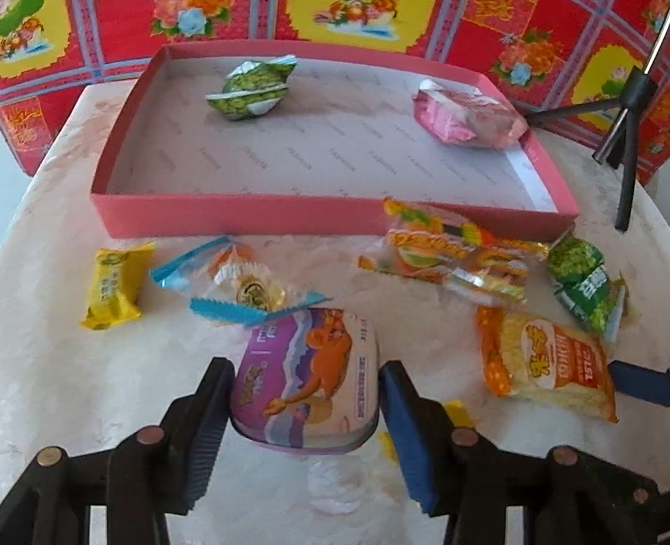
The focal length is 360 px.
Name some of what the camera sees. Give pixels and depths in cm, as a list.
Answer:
- pink box (329, 218): 16.5 cm
- purple tin (307, 377): 10.7 cm
- pale marble table (47, 390): 10.9 cm

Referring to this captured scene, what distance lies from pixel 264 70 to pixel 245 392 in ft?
0.637

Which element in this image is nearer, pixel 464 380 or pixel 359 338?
pixel 359 338

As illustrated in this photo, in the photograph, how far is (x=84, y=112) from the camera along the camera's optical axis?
0.202m

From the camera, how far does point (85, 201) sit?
0.161 meters

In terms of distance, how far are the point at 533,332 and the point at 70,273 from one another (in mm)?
226

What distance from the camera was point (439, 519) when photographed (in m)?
0.117

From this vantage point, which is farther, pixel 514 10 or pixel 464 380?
pixel 514 10

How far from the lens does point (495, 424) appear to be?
0.469ft

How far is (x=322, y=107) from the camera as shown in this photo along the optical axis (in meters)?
0.240

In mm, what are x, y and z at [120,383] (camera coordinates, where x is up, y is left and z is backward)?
(-46, 86, -120)

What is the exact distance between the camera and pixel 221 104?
7.90 inches

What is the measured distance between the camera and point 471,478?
63 mm

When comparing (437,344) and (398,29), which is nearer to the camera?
(437,344)

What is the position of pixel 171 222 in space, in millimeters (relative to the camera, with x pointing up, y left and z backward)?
(23, 75, -150)

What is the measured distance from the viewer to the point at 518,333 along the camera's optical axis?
0.494 feet

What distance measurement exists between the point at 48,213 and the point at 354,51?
252 mm

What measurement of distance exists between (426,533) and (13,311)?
21.5cm
